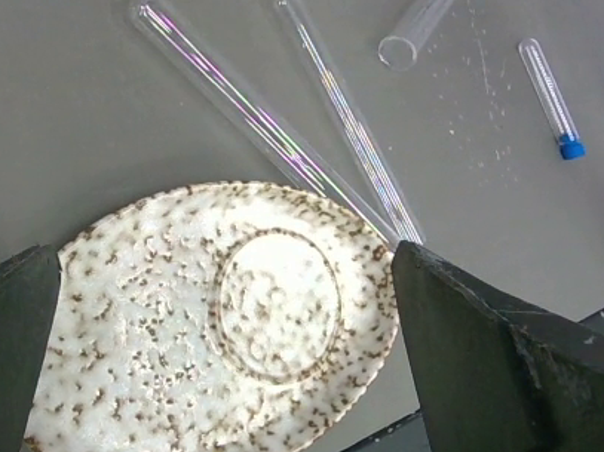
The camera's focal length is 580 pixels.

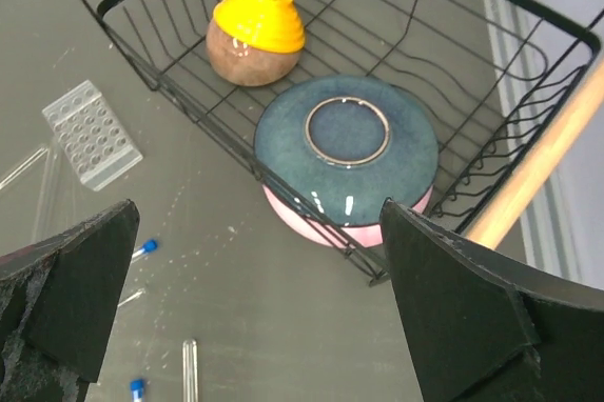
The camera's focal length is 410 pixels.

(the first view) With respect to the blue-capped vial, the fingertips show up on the left side of the frame.
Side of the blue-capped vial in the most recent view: left.
